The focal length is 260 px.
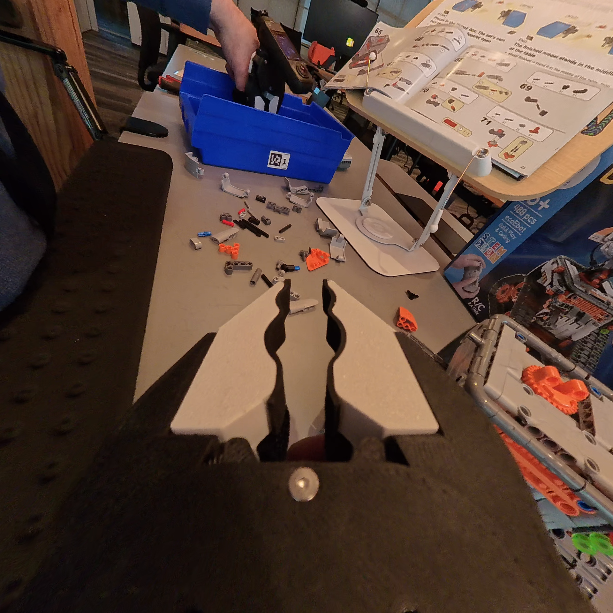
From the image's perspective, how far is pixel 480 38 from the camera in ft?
1.13

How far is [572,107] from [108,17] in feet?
22.26

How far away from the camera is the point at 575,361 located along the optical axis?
275mm

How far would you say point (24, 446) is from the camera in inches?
5.30

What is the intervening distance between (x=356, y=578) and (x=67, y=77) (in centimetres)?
71.9

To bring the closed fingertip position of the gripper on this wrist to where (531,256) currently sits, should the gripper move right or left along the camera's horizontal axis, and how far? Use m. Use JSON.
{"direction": "right", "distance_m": 0.283}

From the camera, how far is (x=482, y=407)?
4.85 inches

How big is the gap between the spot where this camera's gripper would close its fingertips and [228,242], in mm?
214

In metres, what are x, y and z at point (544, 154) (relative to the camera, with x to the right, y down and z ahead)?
(0.254, -0.162, 0.275)

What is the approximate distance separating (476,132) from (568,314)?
231 mm

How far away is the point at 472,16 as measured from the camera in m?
0.36

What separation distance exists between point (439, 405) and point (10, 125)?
0.31 m

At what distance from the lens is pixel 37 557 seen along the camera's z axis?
0.11 meters

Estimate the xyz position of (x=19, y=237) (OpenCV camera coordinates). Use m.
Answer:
(-0.201, -0.048, 0.180)

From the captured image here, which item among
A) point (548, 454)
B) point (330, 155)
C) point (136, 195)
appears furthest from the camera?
point (330, 155)

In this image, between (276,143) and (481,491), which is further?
(276,143)

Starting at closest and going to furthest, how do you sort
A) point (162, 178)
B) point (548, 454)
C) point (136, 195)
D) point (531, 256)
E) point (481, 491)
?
point (481, 491), point (548, 454), point (136, 195), point (531, 256), point (162, 178)

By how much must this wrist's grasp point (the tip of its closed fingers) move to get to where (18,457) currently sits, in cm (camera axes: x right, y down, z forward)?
(-14.7, 9.2, -2.2)

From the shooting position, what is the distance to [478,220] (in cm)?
236.9

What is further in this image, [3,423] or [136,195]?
[136,195]

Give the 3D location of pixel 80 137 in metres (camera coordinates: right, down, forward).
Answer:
(-0.513, -0.383, 0.583)

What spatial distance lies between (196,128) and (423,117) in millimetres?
330

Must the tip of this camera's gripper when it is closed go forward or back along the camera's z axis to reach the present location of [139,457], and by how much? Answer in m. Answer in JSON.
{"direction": "back", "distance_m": 0.095}

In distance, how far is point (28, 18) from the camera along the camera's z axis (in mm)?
440

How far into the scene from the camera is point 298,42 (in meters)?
3.63

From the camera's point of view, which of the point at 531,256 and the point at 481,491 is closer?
the point at 481,491

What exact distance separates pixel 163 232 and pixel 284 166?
0.30 metres
